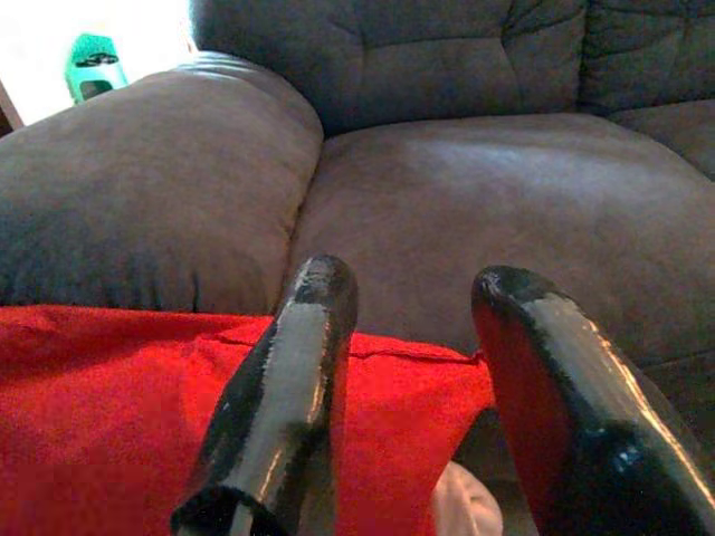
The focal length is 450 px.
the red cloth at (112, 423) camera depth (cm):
25.3
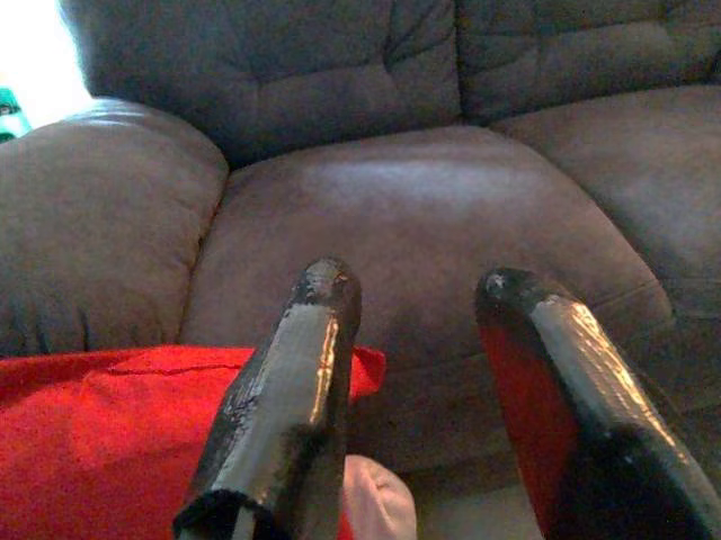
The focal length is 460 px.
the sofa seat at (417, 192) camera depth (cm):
55.9
